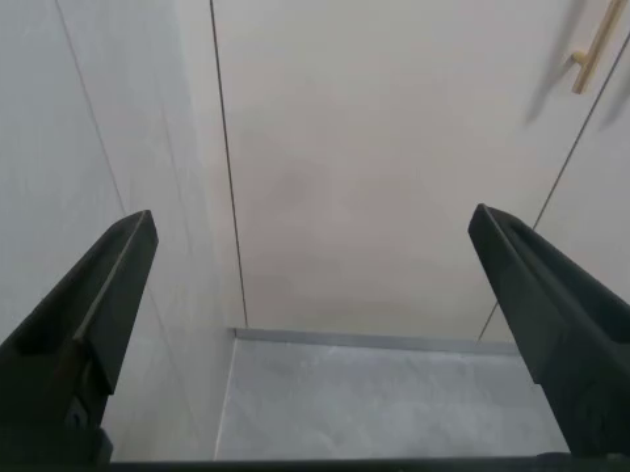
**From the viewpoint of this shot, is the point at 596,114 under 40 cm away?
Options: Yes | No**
No

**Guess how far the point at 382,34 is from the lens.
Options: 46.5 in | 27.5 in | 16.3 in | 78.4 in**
16.3 in

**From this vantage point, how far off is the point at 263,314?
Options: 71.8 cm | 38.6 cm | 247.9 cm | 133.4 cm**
71.8 cm

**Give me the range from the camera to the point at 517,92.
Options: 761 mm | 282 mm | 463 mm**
463 mm

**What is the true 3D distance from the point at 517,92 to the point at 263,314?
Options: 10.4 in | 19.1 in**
19.1 in

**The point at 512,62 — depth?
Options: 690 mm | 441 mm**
441 mm

